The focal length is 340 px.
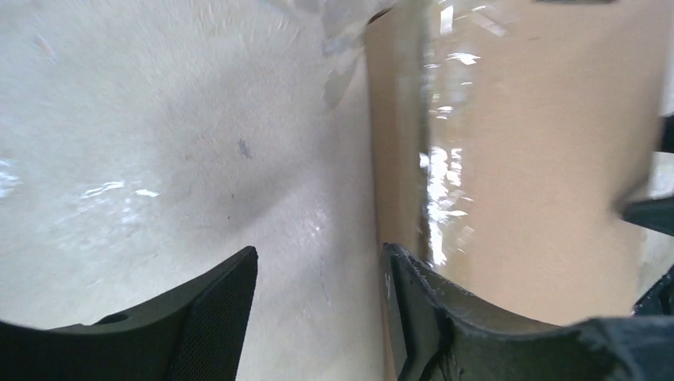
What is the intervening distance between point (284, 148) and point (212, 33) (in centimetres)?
6.7

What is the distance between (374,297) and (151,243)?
0.144 metres

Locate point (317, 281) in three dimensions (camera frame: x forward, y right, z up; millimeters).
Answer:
(218, -16, -56)

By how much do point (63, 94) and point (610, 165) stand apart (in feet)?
0.960

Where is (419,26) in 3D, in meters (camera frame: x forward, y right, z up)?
(0.148, 0.033, 0.073)

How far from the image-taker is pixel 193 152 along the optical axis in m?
0.175

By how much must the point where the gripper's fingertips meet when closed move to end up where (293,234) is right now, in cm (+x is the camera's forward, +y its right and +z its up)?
(5.7, -2.1, 0.0)

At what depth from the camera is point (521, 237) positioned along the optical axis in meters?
0.189

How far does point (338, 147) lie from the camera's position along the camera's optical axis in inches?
8.07

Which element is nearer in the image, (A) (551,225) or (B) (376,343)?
(A) (551,225)

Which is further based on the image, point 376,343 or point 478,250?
point 376,343

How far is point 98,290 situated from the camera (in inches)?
6.72

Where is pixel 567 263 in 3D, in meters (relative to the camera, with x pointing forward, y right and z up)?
(0.207, 0.138, -0.043)

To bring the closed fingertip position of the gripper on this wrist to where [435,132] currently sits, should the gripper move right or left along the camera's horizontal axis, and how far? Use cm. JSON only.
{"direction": "right", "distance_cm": 5.0}

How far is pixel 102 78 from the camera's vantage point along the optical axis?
154 millimetres

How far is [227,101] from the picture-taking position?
176 mm

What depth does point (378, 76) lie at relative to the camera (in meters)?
0.195

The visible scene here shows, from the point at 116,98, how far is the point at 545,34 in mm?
209

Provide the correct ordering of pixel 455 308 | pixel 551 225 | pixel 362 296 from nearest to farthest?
1. pixel 455 308
2. pixel 551 225
3. pixel 362 296

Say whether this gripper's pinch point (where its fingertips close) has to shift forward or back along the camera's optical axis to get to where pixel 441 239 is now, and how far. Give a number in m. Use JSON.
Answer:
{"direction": "forward", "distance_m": 0.020}

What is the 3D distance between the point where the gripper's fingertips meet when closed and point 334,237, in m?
0.068

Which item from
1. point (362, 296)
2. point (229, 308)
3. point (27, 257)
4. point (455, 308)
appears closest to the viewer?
point (455, 308)

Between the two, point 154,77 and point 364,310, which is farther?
point 364,310

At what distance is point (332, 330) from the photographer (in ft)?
0.754

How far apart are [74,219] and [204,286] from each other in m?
0.109

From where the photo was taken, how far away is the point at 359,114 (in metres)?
0.206

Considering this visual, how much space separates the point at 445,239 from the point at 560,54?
0.368 ft
